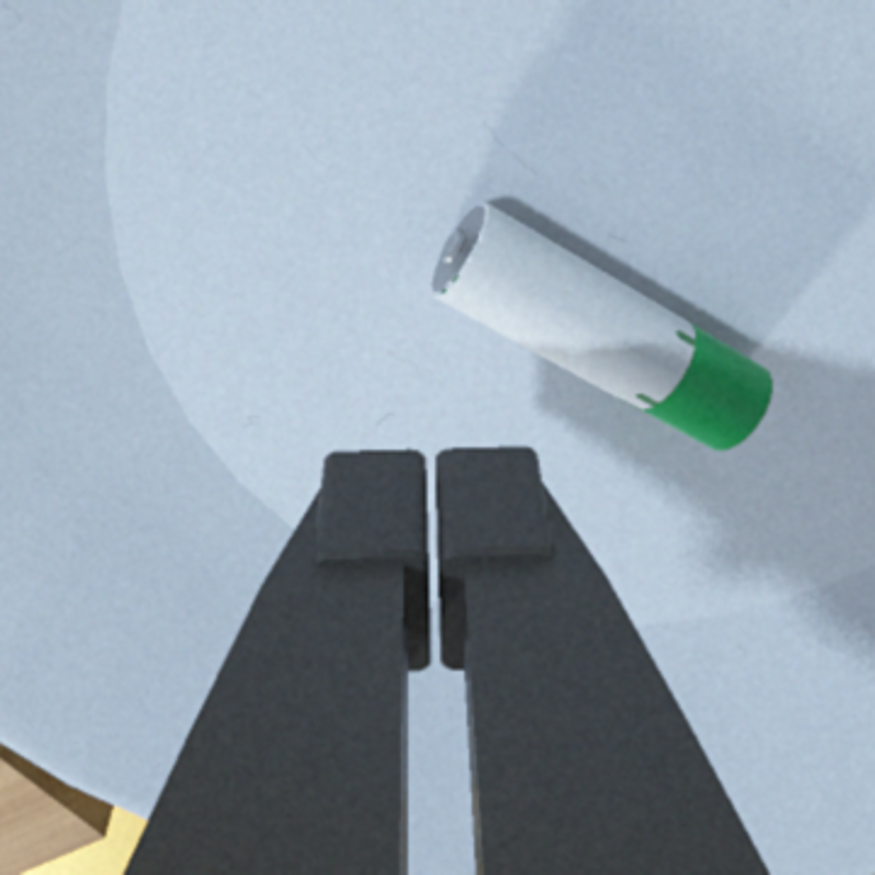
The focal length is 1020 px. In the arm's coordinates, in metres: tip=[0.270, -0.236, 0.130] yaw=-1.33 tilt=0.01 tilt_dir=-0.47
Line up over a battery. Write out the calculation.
Battery: at (599, 329)
Spot straight below the gripper: (424, 301)
Error right in the picture ≈ 0.023 m
Error up in the picture ≈ 0.003 m
Picture right, in the arm's axes = (cos(yaw), sin(yaw)) = (cos(-1.33), sin(-1.33)) = (0.238, -0.971)
Picture up, in the arm's axes = (-sin(yaw), cos(yaw)) = (0.971, 0.238)
Move = error right * picture right + error up * picture up = 0.023 * (0.238, -0.971) + 0.003 * (0.971, 0.238) = (0.008, -0.022) m
Target = tip + move = (0.270, -0.236) + (0.008, -0.022) = (0.278, -0.258) m
Length of the move = sqrt(0.008^2 + (-0.022)^2) = 0.023 m
Lined up already (within 0.02 m)? 0.023 >= 0.02, so no
